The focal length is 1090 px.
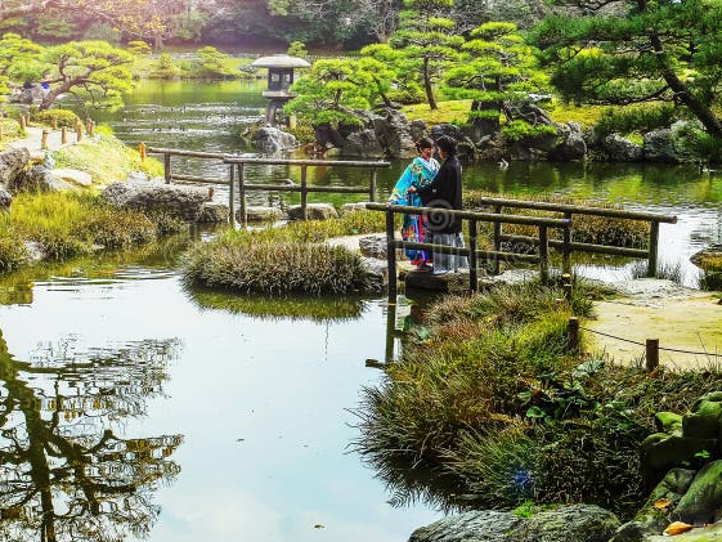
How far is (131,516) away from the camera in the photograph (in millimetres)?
6540

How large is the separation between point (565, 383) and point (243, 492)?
220 cm

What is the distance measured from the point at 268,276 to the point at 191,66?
4396 cm

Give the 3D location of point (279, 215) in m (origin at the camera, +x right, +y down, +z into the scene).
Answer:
(-1.37, -0.94, 18.37)

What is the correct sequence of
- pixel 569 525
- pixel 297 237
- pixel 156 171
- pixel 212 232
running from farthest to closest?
pixel 156 171 > pixel 212 232 > pixel 297 237 > pixel 569 525

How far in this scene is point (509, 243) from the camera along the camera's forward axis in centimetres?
1446

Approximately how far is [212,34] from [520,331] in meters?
50.8

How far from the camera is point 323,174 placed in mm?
27120

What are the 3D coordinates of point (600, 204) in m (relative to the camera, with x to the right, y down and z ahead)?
(4.36, -1.22, 19.78)

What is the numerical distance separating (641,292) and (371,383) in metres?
3.23

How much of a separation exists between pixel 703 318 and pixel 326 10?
45.0 m

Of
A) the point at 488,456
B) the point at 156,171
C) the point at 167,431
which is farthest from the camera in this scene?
the point at 156,171

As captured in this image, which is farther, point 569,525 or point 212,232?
point 212,232

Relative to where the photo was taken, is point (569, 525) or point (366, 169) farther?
point (366, 169)

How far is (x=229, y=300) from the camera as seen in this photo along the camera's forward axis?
12443 millimetres

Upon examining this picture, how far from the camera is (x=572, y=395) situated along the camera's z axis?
704cm

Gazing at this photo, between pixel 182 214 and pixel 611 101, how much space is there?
387 inches

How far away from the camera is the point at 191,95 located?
47.9 metres

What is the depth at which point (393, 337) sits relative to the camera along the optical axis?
1076 centimetres

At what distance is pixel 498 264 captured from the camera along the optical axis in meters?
12.3

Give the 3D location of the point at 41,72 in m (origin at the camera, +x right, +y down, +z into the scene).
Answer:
(-9.51, -5.90, 32.20)

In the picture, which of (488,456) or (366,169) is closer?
(488,456)

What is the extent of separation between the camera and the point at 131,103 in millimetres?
44705
